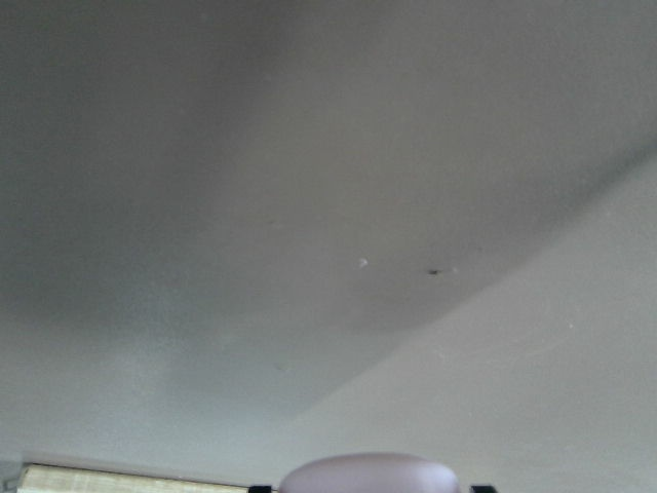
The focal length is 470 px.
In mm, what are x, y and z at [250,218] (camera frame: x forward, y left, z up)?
(133, 22, 8)

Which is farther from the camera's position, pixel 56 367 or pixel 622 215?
pixel 56 367

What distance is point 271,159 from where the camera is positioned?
0.380ft

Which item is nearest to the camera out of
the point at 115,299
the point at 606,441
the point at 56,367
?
the point at 115,299

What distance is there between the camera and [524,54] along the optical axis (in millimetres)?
94

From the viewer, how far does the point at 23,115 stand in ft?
0.349

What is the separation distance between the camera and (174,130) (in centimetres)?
10.9

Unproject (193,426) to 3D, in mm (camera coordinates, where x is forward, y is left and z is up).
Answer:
(280, 80, -107)

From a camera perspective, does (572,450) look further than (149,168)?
Yes

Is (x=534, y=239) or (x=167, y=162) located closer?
(x=167, y=162)

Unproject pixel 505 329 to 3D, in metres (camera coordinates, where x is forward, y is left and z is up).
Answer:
(0.182, -0.068, -0.032)

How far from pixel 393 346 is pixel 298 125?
116mm

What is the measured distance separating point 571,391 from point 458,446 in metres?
0.099

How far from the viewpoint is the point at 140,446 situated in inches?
12.25

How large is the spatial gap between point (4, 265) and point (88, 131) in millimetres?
73

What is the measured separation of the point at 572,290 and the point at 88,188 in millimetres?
153

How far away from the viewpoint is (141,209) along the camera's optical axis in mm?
131

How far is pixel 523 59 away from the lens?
0.309 ft

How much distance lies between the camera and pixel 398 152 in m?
0.114

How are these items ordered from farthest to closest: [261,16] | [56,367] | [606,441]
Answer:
[606,441], [56,367], [261,16]

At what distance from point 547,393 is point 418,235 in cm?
14.6

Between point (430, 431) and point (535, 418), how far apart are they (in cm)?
5.9

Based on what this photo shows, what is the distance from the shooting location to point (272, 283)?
160 millimetres
